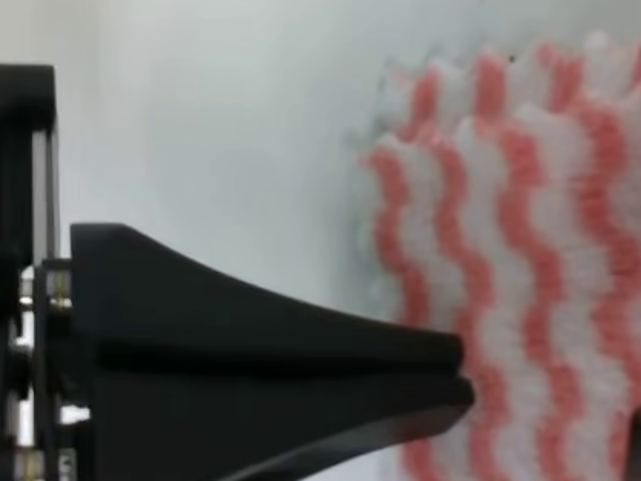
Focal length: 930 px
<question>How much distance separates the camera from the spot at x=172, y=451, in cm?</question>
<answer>13.8</answer>
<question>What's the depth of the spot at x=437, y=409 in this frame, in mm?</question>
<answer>162</answer>
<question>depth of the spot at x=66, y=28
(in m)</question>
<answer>0.238</answer>
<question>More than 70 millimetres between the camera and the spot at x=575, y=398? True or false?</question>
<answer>true</answer>
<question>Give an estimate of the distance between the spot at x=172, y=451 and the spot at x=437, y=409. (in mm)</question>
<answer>49</answer>
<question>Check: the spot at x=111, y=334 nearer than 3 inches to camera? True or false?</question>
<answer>false</answer>
